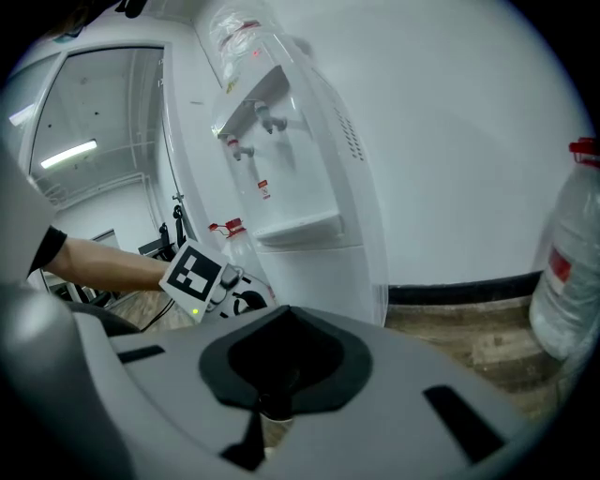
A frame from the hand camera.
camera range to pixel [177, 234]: 185 centimeters.
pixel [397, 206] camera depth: 36 centimeters.
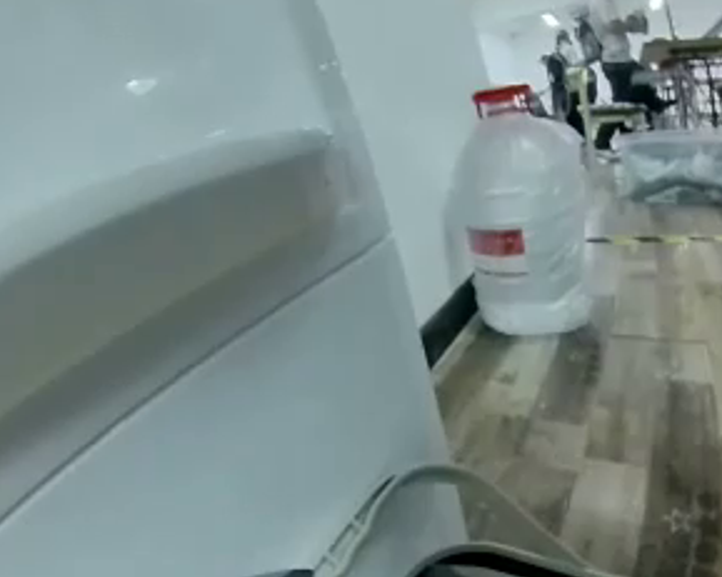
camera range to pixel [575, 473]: 42 centimeters.
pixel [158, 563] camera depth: 9 centimeters.
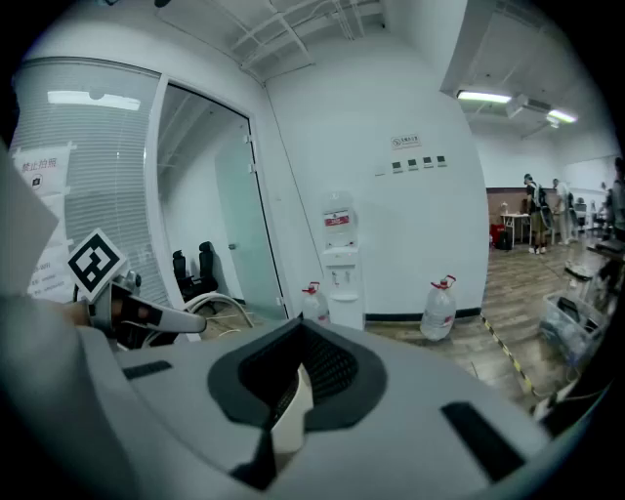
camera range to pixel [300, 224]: 146 centimeters.
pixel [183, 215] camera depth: 260 centimeters.
